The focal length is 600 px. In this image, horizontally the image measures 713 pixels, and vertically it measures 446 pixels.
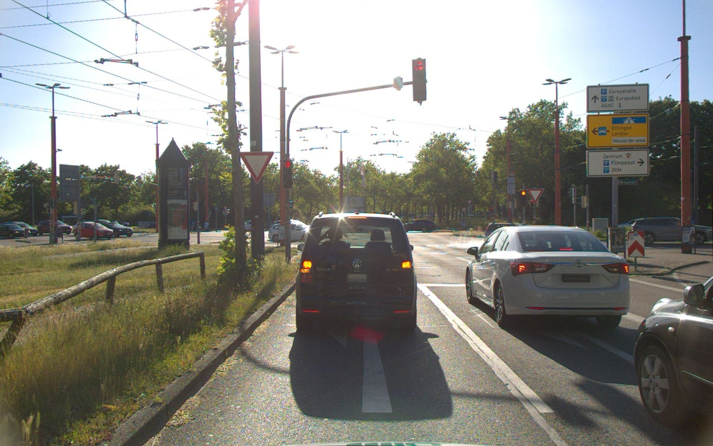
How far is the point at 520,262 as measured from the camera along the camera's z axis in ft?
26.7

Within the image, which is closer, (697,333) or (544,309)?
(697,333)

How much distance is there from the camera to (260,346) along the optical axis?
736cm

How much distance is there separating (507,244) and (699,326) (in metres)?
5.29

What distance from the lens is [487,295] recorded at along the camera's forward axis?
10.3 metres

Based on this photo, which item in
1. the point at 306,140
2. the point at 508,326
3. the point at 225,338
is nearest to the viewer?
the point at 225,338

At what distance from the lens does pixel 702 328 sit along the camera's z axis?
422 centimetres

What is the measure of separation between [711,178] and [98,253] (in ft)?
200

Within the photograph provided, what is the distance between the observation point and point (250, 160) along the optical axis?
14405 millimetres

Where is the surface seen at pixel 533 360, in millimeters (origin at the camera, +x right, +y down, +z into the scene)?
(1943, 1527, 6805)

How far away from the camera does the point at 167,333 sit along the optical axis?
22.9 feet

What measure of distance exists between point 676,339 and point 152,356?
15.6 ft

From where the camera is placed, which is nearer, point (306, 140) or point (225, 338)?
point (225, 338)

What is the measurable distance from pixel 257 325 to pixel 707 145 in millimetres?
65057

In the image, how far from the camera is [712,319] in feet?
13.8

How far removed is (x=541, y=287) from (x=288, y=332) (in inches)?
138

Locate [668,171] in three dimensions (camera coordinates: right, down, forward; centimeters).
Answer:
(3247, -485, 6358)

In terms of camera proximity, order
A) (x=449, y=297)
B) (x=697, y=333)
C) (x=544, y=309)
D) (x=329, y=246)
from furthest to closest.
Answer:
(x=449, y=297) > (x=329, y=246) > (x=544, y=309) > (x=697, y=333)

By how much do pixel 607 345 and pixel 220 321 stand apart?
16.6ft

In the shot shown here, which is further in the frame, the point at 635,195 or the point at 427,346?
the point at 635,195

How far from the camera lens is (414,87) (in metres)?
16.9

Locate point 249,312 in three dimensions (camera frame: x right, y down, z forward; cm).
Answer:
(-173, 136, 916)

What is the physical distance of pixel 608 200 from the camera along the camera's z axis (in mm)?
74637
